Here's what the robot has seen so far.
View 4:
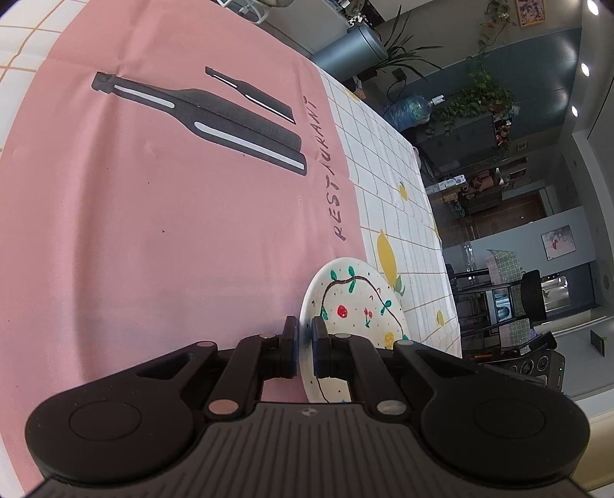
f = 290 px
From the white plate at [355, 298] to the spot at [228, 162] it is 0.127 m.
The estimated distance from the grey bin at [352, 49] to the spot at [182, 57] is 1.510 m.
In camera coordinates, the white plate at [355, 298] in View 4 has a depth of 0.201 m.
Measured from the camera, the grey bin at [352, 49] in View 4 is 1.255 m away.
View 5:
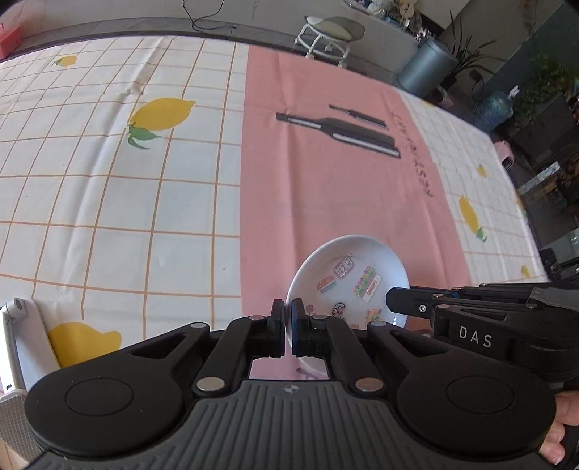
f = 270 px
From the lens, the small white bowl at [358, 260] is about 0.186 m away.
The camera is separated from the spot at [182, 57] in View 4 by 0.154 m.
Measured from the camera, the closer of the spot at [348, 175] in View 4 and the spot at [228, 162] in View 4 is the spot at [228, 162] in View 4.
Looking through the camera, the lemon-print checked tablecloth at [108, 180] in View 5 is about 0.191 m away.
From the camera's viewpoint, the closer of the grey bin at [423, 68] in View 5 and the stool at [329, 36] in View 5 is the stool.
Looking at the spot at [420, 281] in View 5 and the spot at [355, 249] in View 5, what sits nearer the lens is the spot at [355, 249] in View 5.
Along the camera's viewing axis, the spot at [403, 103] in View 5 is 0.433 m out.
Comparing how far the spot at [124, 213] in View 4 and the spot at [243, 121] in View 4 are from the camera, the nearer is the spot at [124, 213] in View 4.
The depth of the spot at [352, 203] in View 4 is 0.293 m.
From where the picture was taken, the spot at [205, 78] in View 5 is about 0.277 m away.
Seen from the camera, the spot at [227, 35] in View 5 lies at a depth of 1.050 m.
